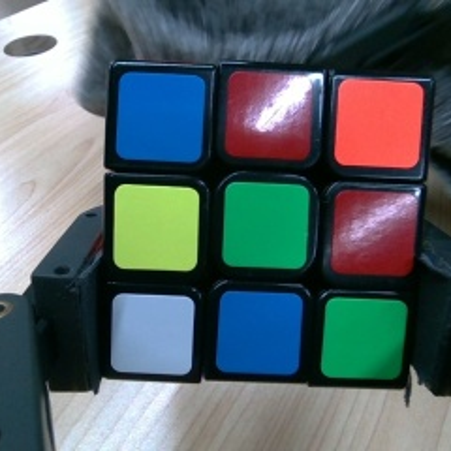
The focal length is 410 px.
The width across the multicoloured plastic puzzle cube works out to six centimetres.
